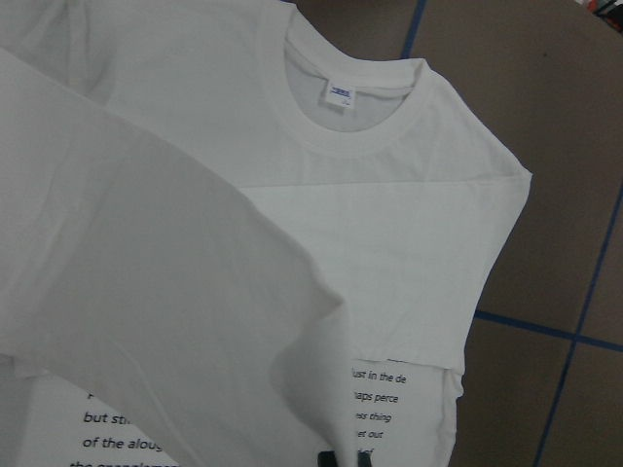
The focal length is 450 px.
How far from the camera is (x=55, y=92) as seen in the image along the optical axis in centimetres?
33.3

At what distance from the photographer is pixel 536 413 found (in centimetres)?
61.7

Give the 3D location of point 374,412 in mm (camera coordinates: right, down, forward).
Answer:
(69, 195, 501)

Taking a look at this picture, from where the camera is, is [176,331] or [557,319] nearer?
[176,331]

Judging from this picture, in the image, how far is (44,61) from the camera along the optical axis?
0.343 metres

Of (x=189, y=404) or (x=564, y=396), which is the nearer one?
(x=189, y=404)

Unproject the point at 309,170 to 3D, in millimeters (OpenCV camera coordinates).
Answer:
(-3, -64, 439)

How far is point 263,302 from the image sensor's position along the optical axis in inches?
11.41

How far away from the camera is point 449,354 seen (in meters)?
0.531

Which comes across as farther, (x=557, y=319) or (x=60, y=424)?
(x=557, y=319)

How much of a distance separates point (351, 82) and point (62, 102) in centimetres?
25.6

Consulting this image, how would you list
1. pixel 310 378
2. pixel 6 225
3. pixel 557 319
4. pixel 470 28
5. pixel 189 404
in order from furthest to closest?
pixel 557 319 > pixel 470 28 > pixel 6 225 > pixel 189 404 > pixel 310 378

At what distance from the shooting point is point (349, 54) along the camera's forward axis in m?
0.444

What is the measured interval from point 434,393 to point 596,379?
303 mm

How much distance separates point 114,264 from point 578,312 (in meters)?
0.604

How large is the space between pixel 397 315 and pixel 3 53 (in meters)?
0.424

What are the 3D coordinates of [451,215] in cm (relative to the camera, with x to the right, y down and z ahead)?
(15.8, -2.4, 51.6)

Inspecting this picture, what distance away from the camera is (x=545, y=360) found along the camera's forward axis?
0.611 m

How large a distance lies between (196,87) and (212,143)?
1.93 inches

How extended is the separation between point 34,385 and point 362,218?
32.7 cm

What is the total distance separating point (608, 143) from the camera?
2.009 ft

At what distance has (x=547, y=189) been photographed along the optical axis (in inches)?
22.68

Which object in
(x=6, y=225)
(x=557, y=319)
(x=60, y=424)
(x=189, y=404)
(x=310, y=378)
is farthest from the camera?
(x=557, y=319)
